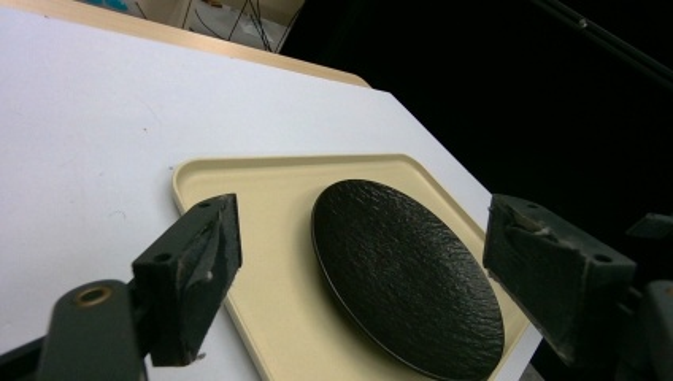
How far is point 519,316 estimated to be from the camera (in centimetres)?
38.1

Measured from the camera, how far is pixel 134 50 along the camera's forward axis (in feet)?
1.187

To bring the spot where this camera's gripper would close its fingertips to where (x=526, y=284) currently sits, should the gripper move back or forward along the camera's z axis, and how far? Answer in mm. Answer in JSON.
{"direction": "back", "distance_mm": 31}

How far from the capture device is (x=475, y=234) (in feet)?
1.544

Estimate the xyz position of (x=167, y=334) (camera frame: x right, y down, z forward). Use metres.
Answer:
(-0.032, 0.027, 0.066)

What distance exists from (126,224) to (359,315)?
0.549 ft

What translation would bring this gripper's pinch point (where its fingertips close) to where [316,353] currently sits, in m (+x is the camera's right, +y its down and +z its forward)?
(-0.023, 0.102, 0.118)

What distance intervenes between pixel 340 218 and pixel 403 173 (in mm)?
209

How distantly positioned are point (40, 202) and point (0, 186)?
0.82 inches

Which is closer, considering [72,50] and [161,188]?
[161,188]

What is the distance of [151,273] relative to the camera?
62mm

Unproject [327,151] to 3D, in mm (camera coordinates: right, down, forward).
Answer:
(-11, -49, 435)

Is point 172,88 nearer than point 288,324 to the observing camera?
No

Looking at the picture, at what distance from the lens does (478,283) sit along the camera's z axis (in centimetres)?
34.9

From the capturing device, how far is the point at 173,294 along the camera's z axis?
2.50 inches

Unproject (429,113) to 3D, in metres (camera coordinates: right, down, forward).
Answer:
(0.353, -0.295, 1.314)

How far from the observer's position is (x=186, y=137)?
1.027ft

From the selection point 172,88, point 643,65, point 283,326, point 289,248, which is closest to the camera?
point 283,326

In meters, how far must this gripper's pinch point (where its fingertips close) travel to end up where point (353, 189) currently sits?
0.240

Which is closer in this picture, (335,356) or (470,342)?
(335,356)

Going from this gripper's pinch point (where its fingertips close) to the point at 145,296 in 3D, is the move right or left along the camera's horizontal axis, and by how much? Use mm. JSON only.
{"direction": "left", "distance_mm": 45}

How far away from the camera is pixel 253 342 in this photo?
8.10 inches

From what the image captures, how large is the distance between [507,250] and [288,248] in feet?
0.701

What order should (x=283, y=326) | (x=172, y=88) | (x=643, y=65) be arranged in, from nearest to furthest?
(x=283, y=326), (x=172, y=88), (x=643, y=65)

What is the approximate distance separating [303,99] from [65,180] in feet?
1.102

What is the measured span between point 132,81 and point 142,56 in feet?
0.184

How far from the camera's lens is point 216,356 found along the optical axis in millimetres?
198
